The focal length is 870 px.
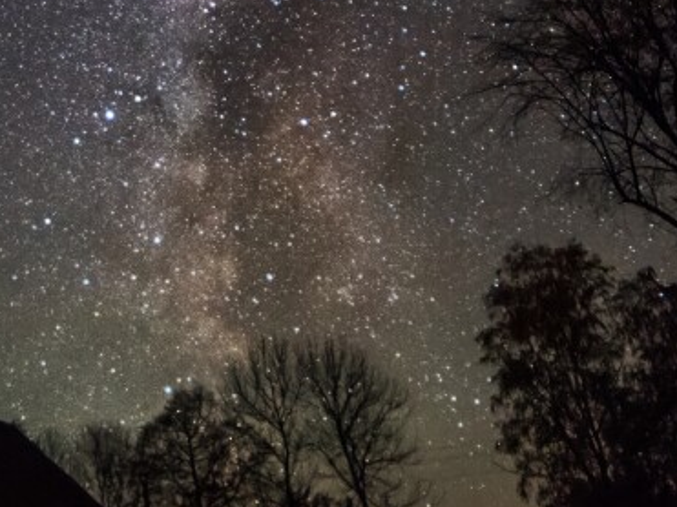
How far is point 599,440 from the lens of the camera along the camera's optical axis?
92.3 feet

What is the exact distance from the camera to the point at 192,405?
1448 inches

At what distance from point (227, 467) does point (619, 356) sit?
15.7 metres

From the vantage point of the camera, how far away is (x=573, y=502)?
29034 millimetres

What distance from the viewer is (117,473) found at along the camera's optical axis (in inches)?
1630

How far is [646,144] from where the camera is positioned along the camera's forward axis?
53.0 ft

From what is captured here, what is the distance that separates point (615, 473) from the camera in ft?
92.1

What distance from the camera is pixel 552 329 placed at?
94.8 feet

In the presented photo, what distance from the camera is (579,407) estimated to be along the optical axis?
28.5m

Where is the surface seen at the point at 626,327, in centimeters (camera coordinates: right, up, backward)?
(536, -134, -2072)

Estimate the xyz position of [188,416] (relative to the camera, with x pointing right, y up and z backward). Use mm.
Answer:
(-6380, -6735, -36714)

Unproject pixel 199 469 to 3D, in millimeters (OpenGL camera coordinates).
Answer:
(-5934, -8794, -36745)

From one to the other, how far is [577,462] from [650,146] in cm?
1421

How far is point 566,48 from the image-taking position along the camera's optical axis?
16.2m

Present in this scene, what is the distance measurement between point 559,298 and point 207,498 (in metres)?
16.4
